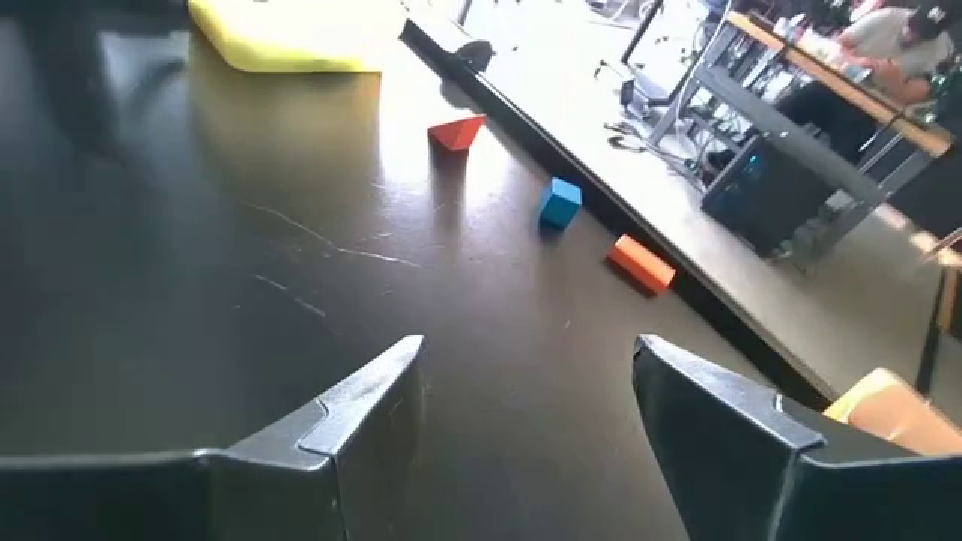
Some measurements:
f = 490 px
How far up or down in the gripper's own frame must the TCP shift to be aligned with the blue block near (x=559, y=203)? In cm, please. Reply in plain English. In gripper coordinates, the vertical correction needed to align with the blue block near (x=559, y=203) is 4.4 centimetres down.
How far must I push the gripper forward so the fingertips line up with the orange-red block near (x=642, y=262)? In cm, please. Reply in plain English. Measured along the approach axis, the fingertips are short of the orange-red block near (x=642, y=262) by 33.4 centimetres.
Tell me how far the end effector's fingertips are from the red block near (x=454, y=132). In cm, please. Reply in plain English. From the end effector fingertips to the red block near (x=454, y=132) it is 39.8 centimetres.
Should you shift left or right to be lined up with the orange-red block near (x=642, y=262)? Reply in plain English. In the photo, the orange-red block near (x=642, y=262) is found to the right of the gripper.
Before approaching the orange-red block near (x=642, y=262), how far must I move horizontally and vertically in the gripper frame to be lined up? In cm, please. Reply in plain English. In gripper coordinates, pointing the fingers straight at the orange-red block near (x=642, y=262) calls for a shift of 13.1 centimetres to the right and 9.5 centimetres down.
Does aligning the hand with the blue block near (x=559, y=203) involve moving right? yes
